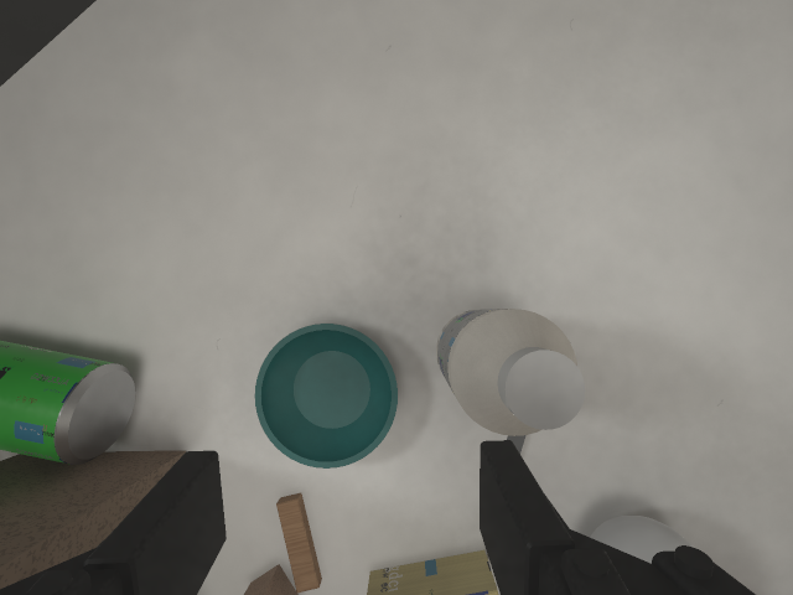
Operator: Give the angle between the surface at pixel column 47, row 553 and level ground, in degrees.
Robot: 90 degrees
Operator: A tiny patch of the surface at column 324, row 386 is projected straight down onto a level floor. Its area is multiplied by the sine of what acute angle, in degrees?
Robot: 90 degrees
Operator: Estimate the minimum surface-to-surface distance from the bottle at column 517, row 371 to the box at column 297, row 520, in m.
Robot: 0.14 m
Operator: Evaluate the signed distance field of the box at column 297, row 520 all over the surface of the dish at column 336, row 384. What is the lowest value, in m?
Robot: 0.03 m
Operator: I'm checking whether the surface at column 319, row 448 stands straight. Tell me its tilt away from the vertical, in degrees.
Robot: 38 degrees
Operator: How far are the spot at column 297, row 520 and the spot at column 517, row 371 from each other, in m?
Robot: 0.22 m
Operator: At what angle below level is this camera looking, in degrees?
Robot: 88 degrees
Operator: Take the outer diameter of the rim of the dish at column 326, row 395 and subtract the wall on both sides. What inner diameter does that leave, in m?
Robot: 0.09 m
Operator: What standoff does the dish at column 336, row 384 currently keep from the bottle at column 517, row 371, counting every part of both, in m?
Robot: 0.03 m
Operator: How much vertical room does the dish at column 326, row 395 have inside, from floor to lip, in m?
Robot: 0.02 m
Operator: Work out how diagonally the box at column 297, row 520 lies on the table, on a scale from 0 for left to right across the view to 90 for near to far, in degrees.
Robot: 76 degrees
